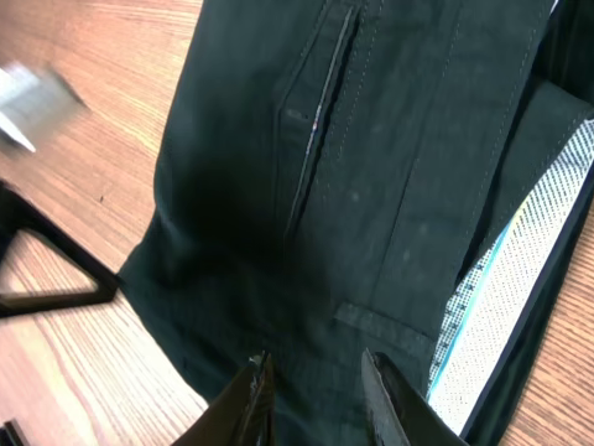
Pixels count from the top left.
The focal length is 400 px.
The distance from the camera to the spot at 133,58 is 374 millimetres.
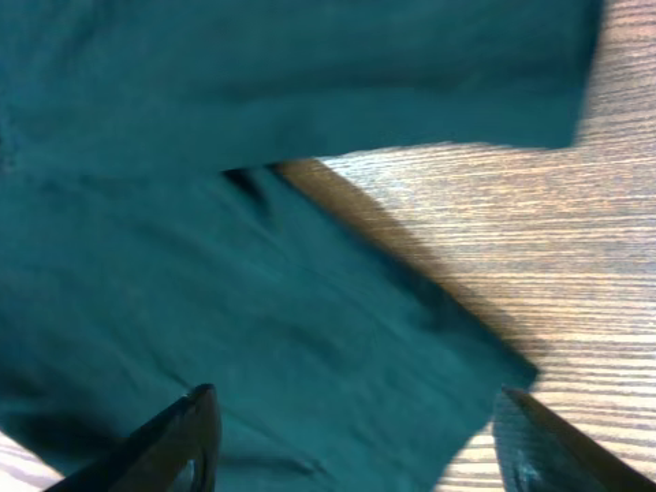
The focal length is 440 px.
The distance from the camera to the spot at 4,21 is 286 millimetres.
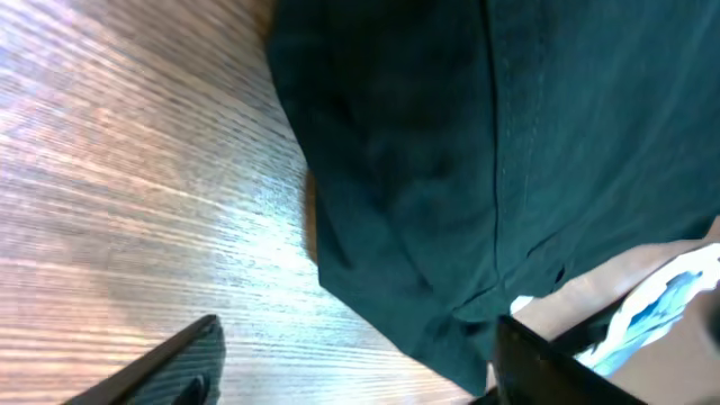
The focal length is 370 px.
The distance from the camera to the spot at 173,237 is 110 millimetres.
